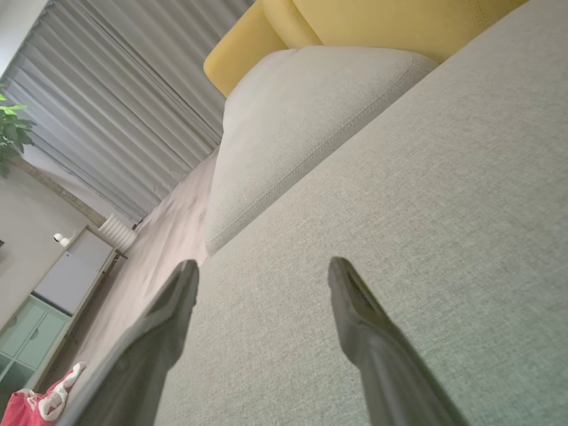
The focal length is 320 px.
### Estimate the camera's range to the surface at [356, 213]. Answer in inches.
10.8 in

### How far away does the surface at [190, 193] sit from the point where this was shot in inches?
118.1 in

### Depth of the surface at [330, 398] from the viewer in inches?
6.8 in

### For this image, determine the depth of the surface at [322, 418]. Answer in inches.
6.6 in

### Estimate how far from the lens the surface at [479, 26] is. Answer in inches.
20.0 in

